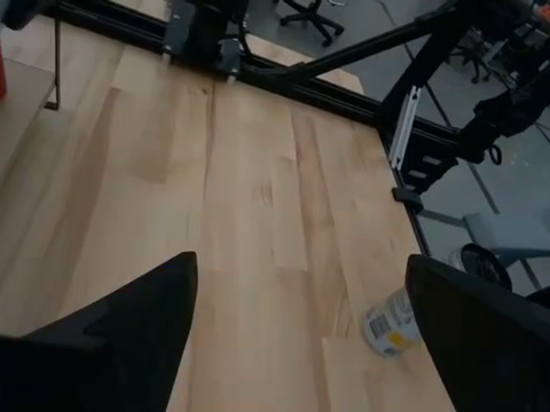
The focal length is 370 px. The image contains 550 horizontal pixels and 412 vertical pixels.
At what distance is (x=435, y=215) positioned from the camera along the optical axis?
2137mm

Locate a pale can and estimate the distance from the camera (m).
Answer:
(391, 326), 0.385 m

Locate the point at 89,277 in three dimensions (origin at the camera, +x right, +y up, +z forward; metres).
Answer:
(-0.169, -0.065, 0.338)

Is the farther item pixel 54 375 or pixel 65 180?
pixel 65 180

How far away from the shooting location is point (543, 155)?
3587 millimetres

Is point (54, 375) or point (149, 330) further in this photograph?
point (149, 330)

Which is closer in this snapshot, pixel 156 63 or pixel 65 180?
pixel 65 180

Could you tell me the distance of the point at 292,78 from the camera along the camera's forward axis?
0.65m

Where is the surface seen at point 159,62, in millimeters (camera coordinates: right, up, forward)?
(-181, 226, 584)

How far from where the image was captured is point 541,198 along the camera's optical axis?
2940 millimetres

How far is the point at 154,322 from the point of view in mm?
72

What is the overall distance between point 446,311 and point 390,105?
0.68 meters

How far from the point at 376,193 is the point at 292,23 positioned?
3016 millimetres

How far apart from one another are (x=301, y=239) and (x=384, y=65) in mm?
3153

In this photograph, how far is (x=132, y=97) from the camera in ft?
1.67

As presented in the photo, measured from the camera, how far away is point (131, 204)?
404mm

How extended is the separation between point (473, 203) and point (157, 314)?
8.933ft

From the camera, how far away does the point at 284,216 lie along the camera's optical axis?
486 millimetres
